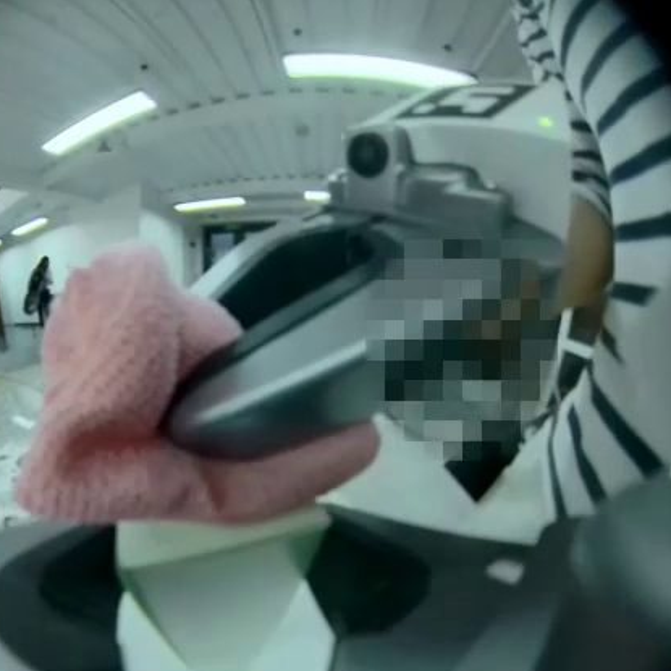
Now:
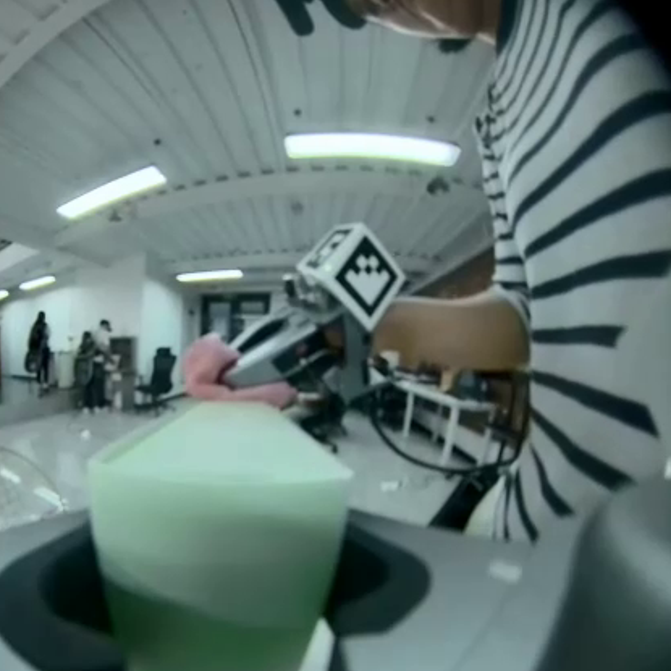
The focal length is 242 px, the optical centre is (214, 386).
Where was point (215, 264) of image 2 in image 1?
[216, 192]
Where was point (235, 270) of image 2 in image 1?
[237, 198]
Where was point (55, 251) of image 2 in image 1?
[45, 191]
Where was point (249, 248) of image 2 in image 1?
[252, 174]
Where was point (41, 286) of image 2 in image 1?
[34, 230]
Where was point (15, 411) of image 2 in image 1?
[21, 355]
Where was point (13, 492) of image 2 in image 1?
[27, 426]
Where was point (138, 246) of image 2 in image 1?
[131, 177]
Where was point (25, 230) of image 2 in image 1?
[11, 174]
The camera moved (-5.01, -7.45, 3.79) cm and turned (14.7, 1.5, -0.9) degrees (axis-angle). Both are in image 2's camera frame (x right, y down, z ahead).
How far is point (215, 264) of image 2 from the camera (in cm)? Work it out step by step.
Match in image 1: (216, 192)
Lens distortion: too large to triangulate
Estimated depth ≈ 423.6 cm
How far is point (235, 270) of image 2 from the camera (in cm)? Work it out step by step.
Match in image 1: (237, 198)
Lens distortion: too large to triangulate
Estimated depth ≈ 408.2 cm
